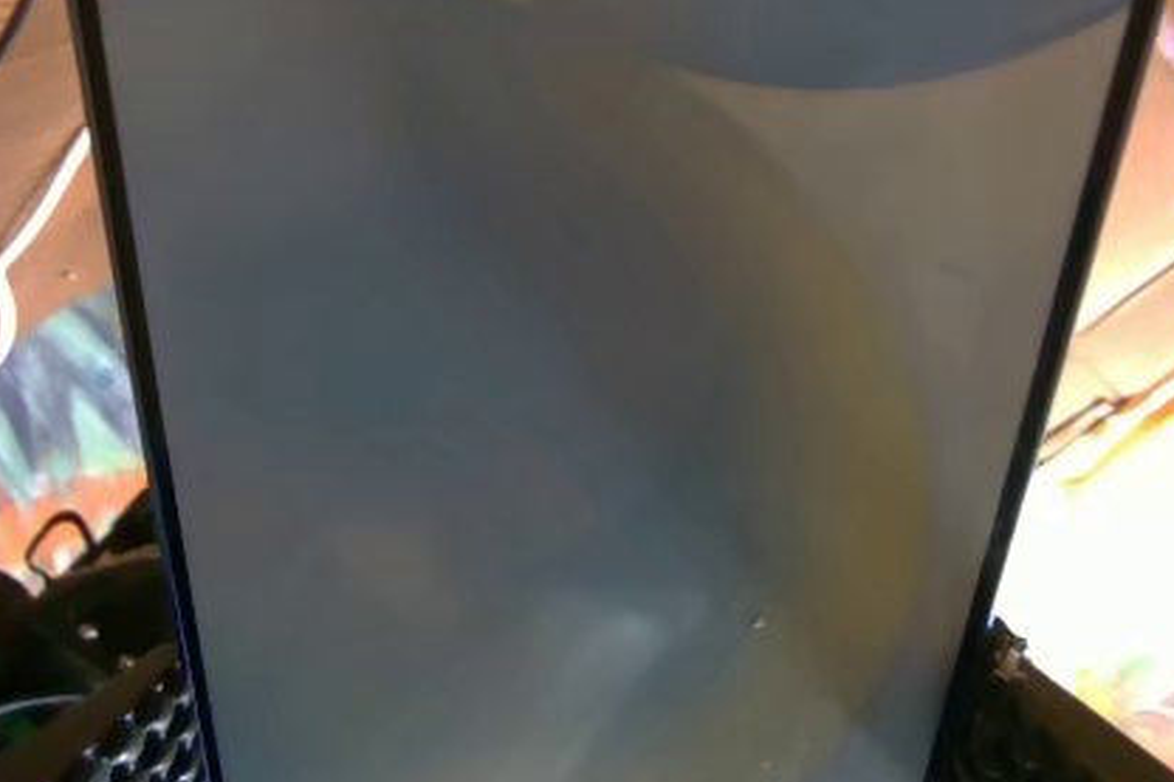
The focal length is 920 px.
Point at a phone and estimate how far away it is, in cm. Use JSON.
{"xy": [605, 142], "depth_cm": 6.8}
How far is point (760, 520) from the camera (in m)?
0.082
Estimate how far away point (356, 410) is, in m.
0.077
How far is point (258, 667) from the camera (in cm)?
8.7
